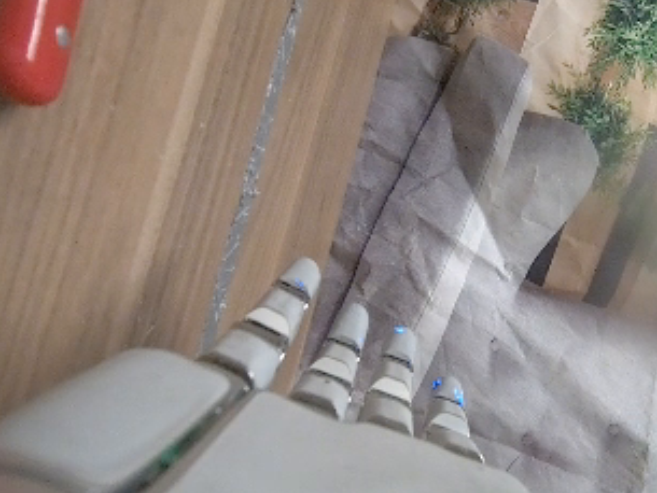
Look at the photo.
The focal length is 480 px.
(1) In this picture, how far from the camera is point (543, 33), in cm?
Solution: 51.0 centimeters
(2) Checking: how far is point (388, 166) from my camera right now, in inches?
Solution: 21.7 inches
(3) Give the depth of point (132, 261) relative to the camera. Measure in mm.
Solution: 203 millimeters
